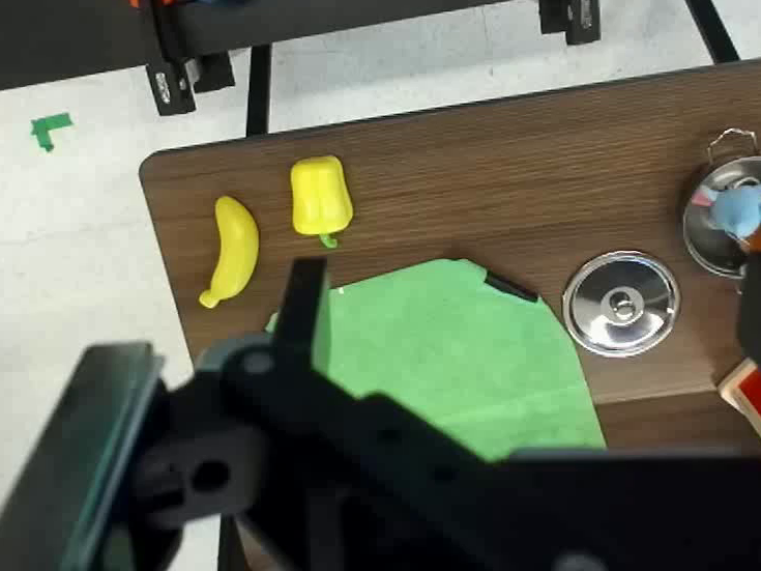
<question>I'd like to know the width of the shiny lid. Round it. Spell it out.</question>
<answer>ten centimetres</answer>
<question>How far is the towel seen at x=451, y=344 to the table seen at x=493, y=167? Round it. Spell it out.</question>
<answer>sixteen centimetres</answer>
